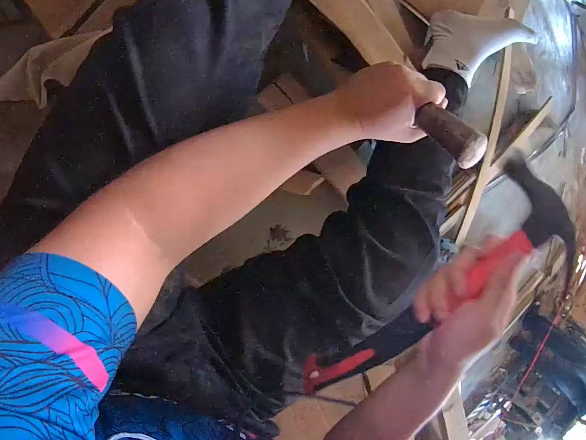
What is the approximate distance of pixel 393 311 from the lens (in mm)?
392

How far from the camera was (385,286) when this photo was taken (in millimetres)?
402

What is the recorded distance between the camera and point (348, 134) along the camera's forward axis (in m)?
0.308

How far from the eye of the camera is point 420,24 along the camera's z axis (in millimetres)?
517

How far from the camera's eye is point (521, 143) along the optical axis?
86.9 centimetres

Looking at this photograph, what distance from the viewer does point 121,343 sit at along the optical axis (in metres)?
0.153

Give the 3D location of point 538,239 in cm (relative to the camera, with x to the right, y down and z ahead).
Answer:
(19.8, 1.5, 20.5)

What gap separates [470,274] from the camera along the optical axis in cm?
24.2

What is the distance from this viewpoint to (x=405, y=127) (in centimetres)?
30.3

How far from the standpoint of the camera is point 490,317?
216 mm
